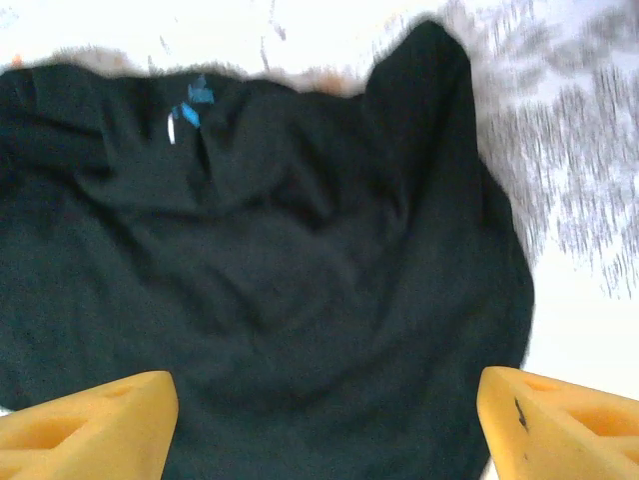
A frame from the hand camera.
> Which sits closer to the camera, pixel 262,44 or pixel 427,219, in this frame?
pixel 427,219
